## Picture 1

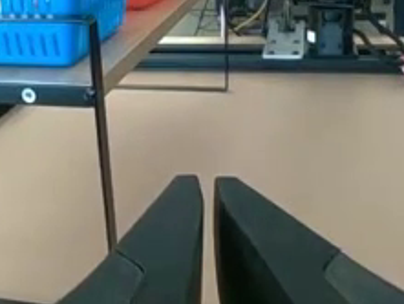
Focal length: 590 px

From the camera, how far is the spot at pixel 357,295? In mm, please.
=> Somewhere near 66 millimeters.
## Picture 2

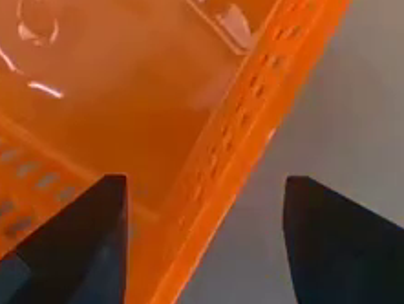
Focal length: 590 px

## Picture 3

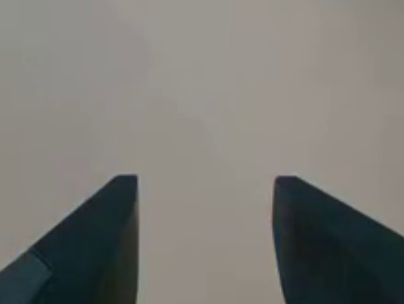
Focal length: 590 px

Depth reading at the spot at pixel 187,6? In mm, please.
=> Its depth is about 381 millimeters.
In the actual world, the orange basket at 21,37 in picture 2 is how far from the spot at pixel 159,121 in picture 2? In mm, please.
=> Looks like 55 millimeters.
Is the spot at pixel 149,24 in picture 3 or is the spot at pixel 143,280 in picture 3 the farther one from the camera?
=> The spot at pixel 149,24 in picture 3, by depth.
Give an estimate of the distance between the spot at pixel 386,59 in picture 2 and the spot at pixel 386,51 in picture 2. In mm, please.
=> Straight line: 2 millimeters.
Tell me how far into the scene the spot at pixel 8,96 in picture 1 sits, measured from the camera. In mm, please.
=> 307 millimeters, roughly.
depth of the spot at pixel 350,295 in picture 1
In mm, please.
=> That's 66 millimeters.
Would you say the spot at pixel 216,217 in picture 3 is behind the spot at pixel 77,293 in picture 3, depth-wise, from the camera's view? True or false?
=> True.
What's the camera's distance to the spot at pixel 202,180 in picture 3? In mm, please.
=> Estimated at 294 millimeters.
